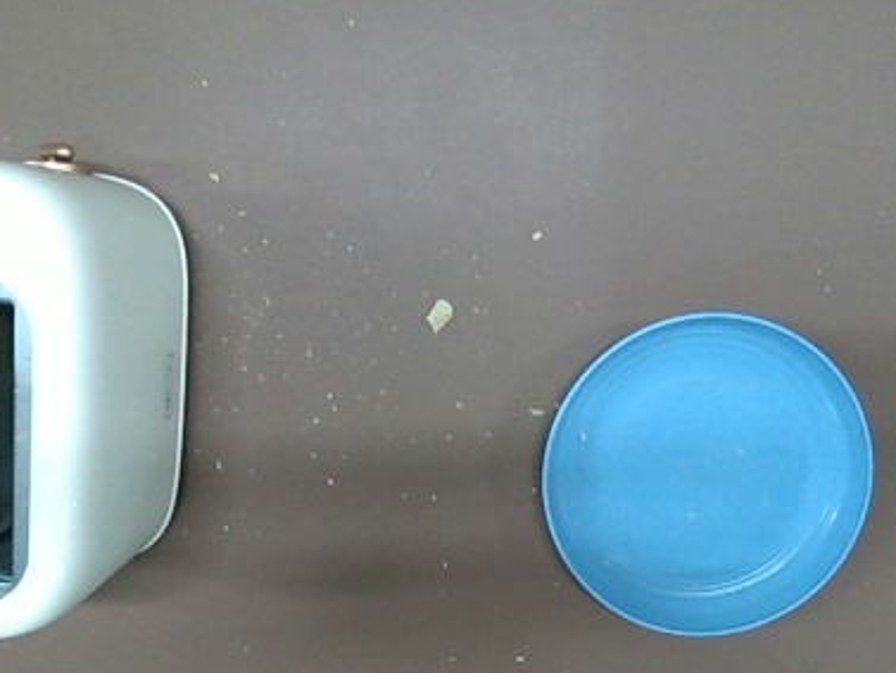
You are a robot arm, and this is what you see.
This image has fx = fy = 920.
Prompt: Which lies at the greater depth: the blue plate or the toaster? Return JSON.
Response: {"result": "blue plate"}

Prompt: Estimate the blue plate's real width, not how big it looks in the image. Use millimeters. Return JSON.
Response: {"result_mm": 197}

